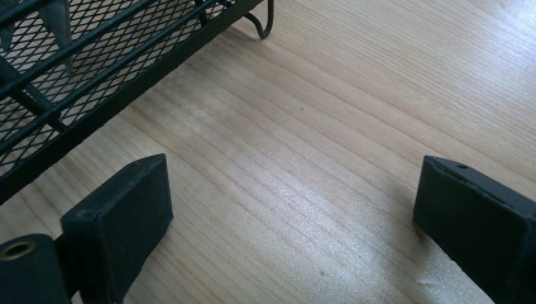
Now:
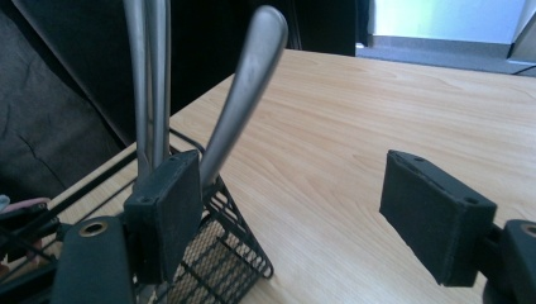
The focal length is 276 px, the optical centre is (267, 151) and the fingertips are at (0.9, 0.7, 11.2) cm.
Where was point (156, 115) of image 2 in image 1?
out of view
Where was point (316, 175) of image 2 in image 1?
out of view
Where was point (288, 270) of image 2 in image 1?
[296, 30]
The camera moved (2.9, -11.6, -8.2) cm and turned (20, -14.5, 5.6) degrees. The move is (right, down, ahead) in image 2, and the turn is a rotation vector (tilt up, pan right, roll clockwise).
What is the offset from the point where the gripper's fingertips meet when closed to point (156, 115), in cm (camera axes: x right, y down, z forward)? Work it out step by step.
Match in image 1: out of view, so can't triangulate
Estimated depth: about 15.5 cm
Right of the camera = (x - centre x) * depth / focal length = (156 - 267) * 15.5 / 276 = -6.2 cm
Down from the camera = (y - centre y) * depth / focal length = (115 - 151) * 15.5 / 276 = -2.0 cm
Offset = (right, down, depth) - fingertips = (-6.2, -2.0, 15.5) - (0.9, 0.7, 11.2) = (-7.1, -2.7, 4.3) cm
Between the fingers? no
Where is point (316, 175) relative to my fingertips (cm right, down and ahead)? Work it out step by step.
Match in image 1: out of view, so can't triangulate
Estimated depth: about 30.6 cm
Right of the camera = (x - centre x) * depth / focal length = (316 - 267) * 30.6 / 276 = 5.4 cm
Down from the camera = (y - centre y) * depth / focal length = (175 - 151) * 30.6 / 276 = 2.7 cm
Offset = (right, down, depth) - fingertips = (5.4, 2.7, 30.6) - (0.9, 0.7, 11.2) = (4.5, 2.0, 19.4) cm
Between the fingers? no
